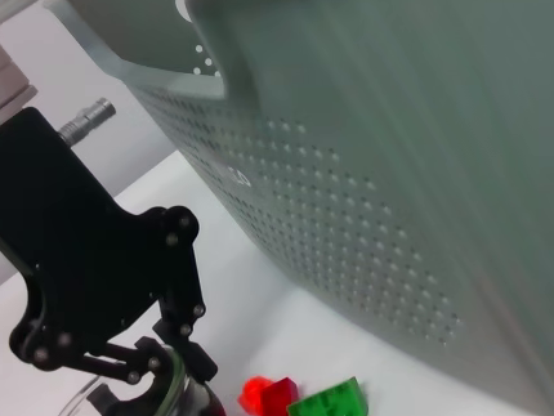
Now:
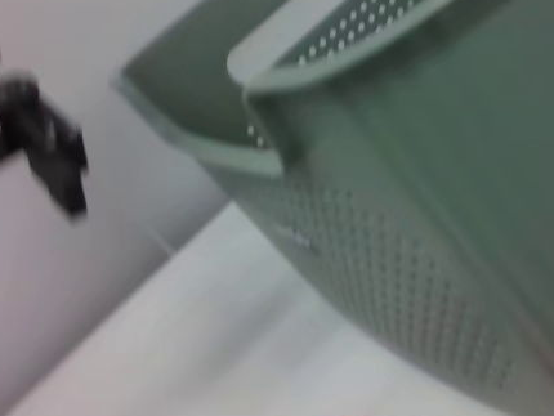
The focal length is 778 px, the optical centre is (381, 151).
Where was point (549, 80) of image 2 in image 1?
[529, 2]
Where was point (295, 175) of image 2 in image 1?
[240, 104]
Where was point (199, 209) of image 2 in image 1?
[138, 158]
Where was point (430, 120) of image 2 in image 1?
[395, 34]
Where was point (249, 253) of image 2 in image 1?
[188, 204]
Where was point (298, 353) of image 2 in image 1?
[231, 308]
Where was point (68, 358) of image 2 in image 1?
out of view
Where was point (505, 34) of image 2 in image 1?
out of view
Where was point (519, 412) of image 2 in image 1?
[460, 375]
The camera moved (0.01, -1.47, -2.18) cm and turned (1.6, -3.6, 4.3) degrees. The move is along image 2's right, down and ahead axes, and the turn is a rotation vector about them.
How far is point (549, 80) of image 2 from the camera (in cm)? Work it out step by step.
In image 1: (529, 2)
Lens distortion: small
Corrected for the turn = (529, 2) rotated by (-1.6, 3.6, -4.3) degrees = (568, 10)
Shift in y = 10 − 80 = -70 px
Pixels from centre = 10 − 151 = -141 px
Depth = (focal length × move down − pixels from centre × move ahead) / shift = (778 × (-1.47) − (-141) × (-2.18)) / (-70) = (-1143.66 − 307.38) / (-70) = -1451.04 / (-70) = 20.7 cm
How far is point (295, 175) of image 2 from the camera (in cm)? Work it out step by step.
In image 1: (240, 104)
Lens distortion: small
Corrected for the turn = (240, 104) rotated by (-1.6, 3.6, -4.3) degrees = (288, 135)
Shift in y = 135 − 175 = -40 px
Pixels from centre = 135 − 151 = -16 px
Depth = (focal length × move down − pixels from centre × move ahead) / shift = (778 × (-1.47) − (-16) × (-2.18)) / (-40) = (-1143.66 − 34.88) / (-40) = -1178.54 / (-40) = 29.5 cm
